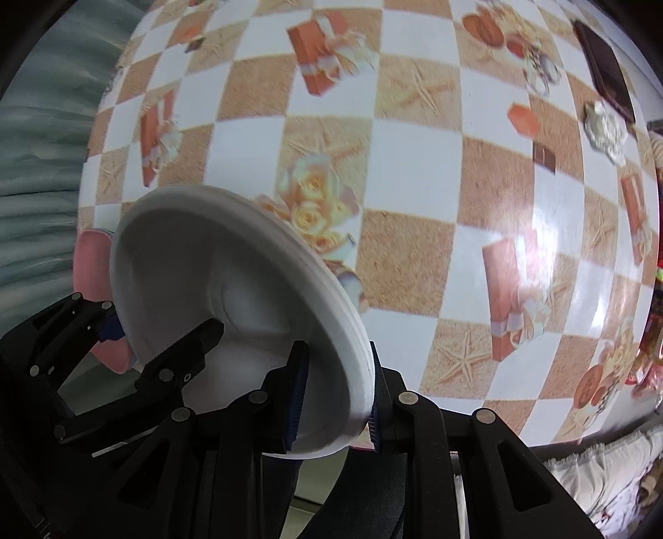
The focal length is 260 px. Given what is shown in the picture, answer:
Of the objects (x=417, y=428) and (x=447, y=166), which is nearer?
(x=417, y=428)

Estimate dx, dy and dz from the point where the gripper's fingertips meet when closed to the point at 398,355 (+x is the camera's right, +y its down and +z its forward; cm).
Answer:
(3.8, 0.9, 2.3)

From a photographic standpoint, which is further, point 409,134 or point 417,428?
point 409,134

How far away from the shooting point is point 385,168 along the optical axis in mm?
138

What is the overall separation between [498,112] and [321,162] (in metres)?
0.127

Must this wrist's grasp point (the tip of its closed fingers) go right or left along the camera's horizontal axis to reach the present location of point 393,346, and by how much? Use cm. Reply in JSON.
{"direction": "right", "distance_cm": 3.5}

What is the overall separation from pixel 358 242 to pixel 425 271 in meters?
0.043

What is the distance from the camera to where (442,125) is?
0.127 metres

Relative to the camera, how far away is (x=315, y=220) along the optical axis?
0.149 metres

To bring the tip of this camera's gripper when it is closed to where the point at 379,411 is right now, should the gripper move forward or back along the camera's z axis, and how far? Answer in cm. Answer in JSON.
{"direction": "back", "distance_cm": 5.4}

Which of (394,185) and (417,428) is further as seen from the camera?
(394,185)

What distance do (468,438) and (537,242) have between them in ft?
0.448

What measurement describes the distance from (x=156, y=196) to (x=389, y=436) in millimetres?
115

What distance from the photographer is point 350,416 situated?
8.3 centimetres

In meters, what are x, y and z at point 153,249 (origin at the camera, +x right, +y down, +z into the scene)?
(-0.088, -0.016, 0.101)

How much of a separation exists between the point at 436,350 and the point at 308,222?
11.1 cm

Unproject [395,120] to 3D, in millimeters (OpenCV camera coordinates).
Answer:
(37, -99, 131)

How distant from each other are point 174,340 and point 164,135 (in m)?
0.168

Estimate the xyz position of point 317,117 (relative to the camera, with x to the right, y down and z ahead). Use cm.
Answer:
(-1.1, -10.3, 13.7)

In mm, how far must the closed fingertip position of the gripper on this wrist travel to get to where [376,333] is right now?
35

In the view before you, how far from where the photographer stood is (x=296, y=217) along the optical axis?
15.1 centimetres

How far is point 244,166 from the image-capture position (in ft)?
0.491

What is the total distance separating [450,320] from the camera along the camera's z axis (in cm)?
14.4

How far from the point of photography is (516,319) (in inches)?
5.51

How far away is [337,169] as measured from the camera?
0.142 metres
